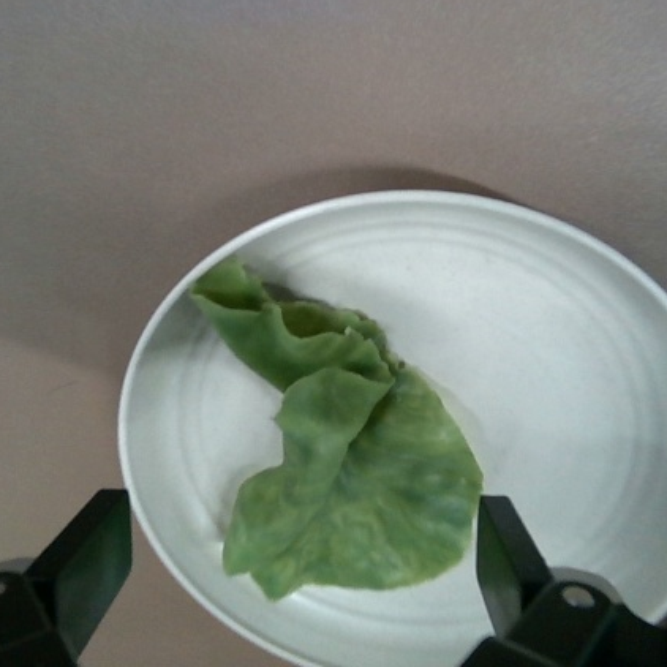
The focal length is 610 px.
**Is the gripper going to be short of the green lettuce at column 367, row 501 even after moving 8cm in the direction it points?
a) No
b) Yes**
a)

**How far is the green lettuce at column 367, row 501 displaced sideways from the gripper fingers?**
right 1.8cm

